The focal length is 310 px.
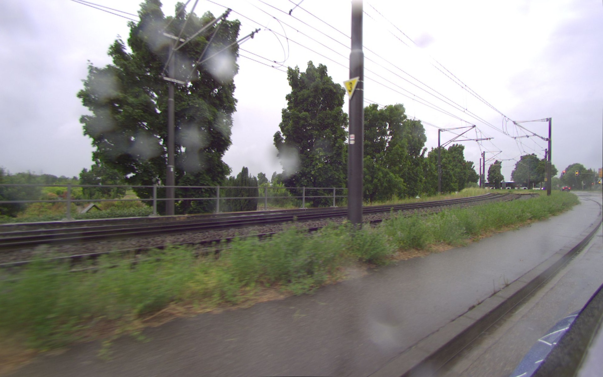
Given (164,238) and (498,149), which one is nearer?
(164,238)

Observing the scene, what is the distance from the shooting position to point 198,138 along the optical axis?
13.1 m

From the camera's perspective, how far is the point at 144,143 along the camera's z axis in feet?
43.4

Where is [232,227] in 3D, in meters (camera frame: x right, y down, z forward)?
(-1.94, 1.22, 9.25)

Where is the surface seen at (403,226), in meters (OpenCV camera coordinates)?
(2.38, 0.89, 6.99)

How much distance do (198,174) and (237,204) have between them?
14.7m

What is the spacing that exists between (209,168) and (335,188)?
9.07 m

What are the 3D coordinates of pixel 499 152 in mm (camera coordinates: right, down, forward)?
(35738, -5564, 55265)

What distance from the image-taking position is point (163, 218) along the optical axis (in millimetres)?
11201

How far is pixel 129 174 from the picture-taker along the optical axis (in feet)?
46.7

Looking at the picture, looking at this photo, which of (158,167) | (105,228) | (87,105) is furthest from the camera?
(158,167)

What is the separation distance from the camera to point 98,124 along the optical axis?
43.2 feet

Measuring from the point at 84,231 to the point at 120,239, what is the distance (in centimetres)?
174

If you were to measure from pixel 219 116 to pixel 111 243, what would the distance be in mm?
8647

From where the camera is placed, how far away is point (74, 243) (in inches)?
269

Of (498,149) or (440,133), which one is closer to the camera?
(440,133)

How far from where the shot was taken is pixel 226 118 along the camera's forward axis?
16096 millimetres

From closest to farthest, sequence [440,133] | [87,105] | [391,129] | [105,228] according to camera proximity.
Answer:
[105,228] → [87,105] → [391,129] → [440,133]

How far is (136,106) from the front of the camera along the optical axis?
12.5 meters

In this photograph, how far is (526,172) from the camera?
254 ft

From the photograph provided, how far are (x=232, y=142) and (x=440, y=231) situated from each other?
36.4ft

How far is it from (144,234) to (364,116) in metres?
5.93

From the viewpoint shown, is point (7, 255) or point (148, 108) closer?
point (7, 255)
